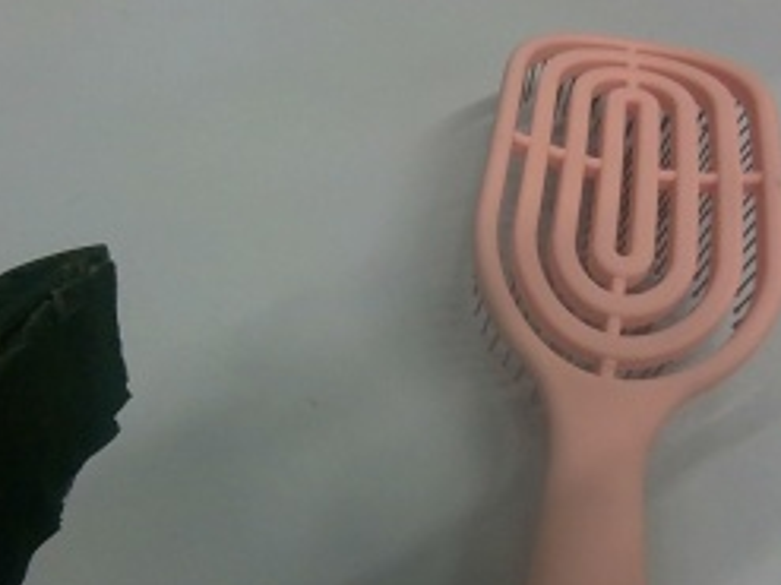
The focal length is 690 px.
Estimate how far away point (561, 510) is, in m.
0.139
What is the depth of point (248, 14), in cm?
26.6
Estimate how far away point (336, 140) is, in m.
0.229
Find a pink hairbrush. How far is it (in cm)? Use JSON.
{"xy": [630, 216], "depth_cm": 17.0}
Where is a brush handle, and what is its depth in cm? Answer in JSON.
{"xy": [586, 583], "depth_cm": 13.0}
